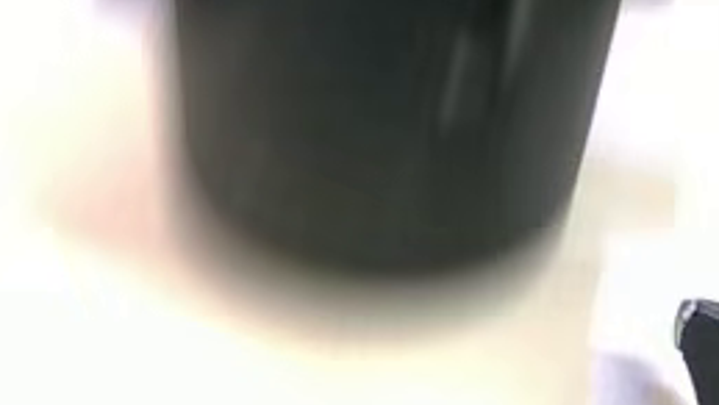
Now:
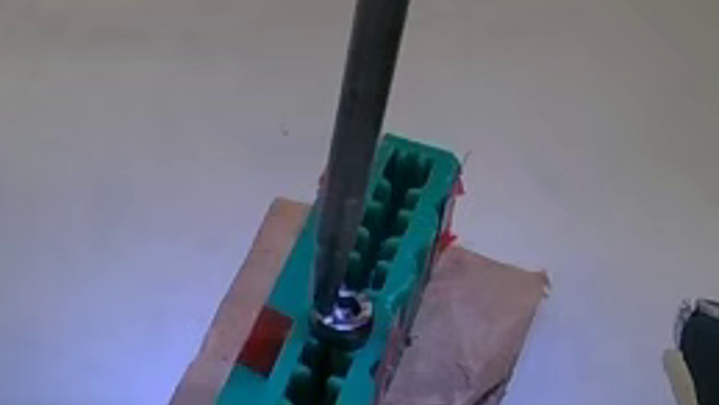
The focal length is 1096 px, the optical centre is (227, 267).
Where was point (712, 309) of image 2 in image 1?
on the gripper
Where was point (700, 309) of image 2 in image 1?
on the gripper
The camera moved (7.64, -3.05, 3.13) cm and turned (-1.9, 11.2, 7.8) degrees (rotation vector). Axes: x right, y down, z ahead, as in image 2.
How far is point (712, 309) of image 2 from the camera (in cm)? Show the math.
In image 1: it moves with the camera, so can't triangulate
Depth by eye ≈ 10.1 cm
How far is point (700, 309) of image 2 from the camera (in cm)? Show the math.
In image 1: it moves with the camera, so can't triangulate
Depth by eye ≈ 10.2 cm
